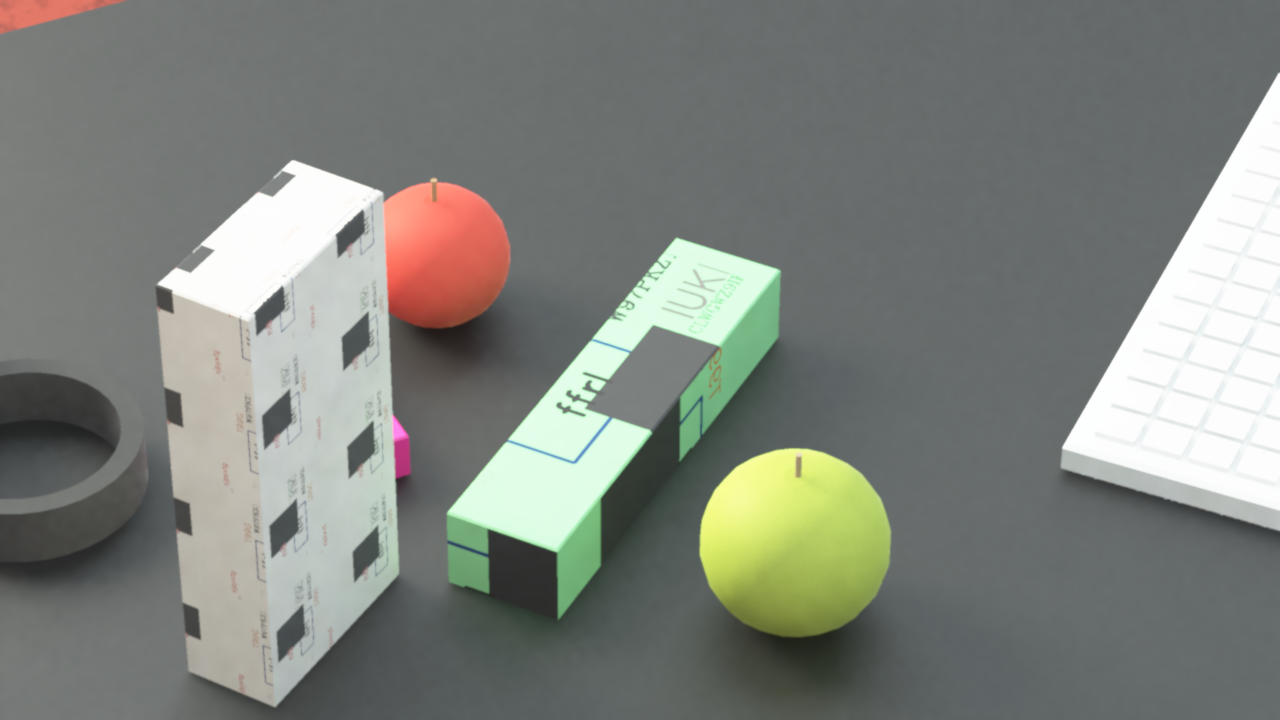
**For this image, determine the depth of the spot at pixel (349, 394).
(A) 146 cm
(B) 272 cm**
A

**What is the direct line distance between the spot at pixel (218, 524) and the box at (613, 429)?
(A) 18 cm
(B) 12 cm**
A

**Which one is closer up, the spot at pixel (683, 681) or the spot at pixel (121, 60)?
(A) the spot at pixel (121, 60)
(B) the spot at pixel (683, 681)**
B

**In terms of distance to the camera, which is greater: the spot at pixel (218, 524) or the spot at pixel (87, 191)?
(A) the spot at pixel (218, 524)
(B) the spot at pixel (87, 191)**
B

**how far is it the spot at pixel (996, 507) to the spot at pixel (87, 191)
(A) 42 cm
(B) 60 cm**
A

**From where this photo was taken, how far away is the box at (613, 429)?
(A) 621 cm
(B) 1239 cm
(C) 312 cm
(D) 156 cm**
D

**Range to the spot at pixel (922, 688)?
(A) 70 cm
(B) 150 cm
(C) 686 cm
(D) 321 cm**
B

**Report the depth value at the spot at pixel (996, 507).
(A) 582 cm
(B) 1117 cm
(C) 158 cm
(D) 304 cm**
C

